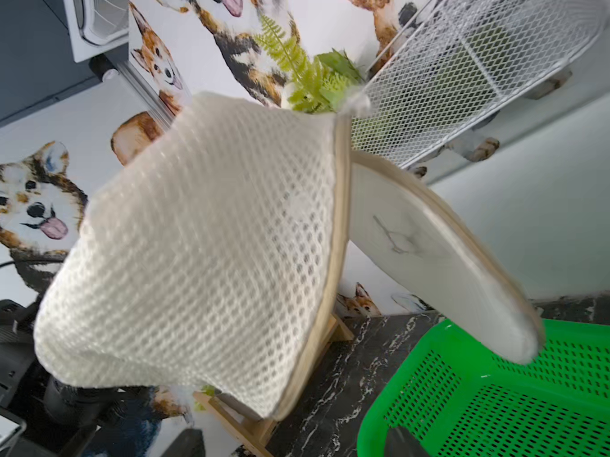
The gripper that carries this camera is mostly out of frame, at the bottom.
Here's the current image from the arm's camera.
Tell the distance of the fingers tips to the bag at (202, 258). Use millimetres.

68

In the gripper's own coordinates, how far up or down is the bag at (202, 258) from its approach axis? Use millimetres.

up: 41

